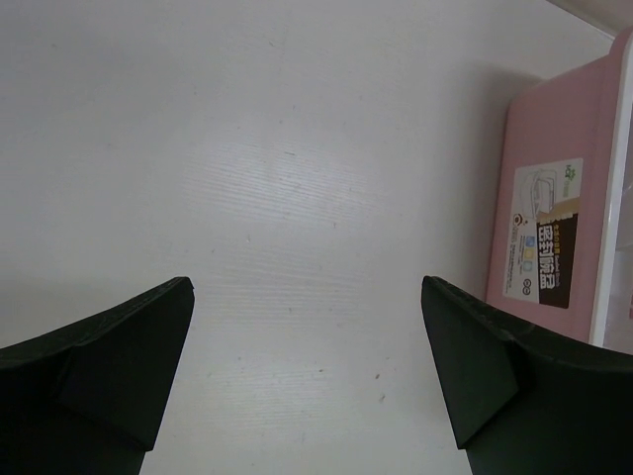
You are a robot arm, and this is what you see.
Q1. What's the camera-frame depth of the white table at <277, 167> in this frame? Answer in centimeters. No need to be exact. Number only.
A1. 36

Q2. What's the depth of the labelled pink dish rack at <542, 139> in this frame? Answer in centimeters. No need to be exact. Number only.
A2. 42

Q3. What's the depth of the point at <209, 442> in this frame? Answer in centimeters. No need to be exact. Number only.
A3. 35

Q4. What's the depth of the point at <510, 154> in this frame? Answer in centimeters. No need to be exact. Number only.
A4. 46

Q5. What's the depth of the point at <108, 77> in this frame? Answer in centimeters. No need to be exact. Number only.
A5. 30

